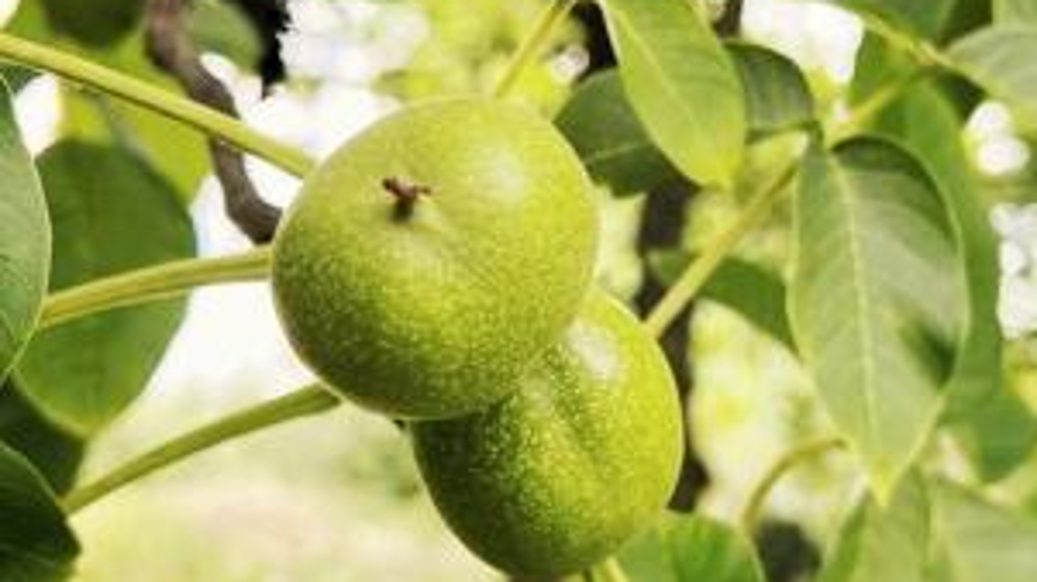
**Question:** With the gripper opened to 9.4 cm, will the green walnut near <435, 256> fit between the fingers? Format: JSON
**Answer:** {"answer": true}

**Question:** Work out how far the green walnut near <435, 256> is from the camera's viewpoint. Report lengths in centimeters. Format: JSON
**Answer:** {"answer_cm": 39.5}

